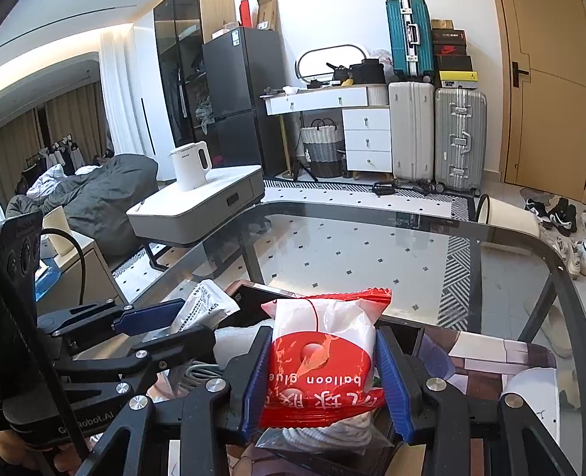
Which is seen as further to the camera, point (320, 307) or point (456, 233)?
point (456, 233)

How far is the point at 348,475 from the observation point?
10.9 centimetres

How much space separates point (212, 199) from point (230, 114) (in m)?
1.460

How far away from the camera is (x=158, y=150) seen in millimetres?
3022

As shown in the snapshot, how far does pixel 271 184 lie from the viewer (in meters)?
2.266

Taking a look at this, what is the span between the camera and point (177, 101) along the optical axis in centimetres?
252.7

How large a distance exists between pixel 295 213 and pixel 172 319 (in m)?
0.444

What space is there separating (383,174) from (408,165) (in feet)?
0.793

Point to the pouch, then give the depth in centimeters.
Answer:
[205, 304], 16.5 centimeters

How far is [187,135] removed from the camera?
2.713 metres

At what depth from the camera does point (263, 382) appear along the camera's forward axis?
90 millimetres

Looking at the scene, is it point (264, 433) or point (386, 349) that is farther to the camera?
point (264, 433)

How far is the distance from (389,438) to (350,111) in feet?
6.447

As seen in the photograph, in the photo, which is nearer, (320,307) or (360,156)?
(320,307)

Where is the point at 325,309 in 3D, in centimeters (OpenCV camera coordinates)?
(1.4, 3.1, 11.6)

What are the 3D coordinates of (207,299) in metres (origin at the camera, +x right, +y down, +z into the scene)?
(-0.057, 0.039, 0.168)

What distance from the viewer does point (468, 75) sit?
4.085 feet

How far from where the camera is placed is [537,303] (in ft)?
0.812
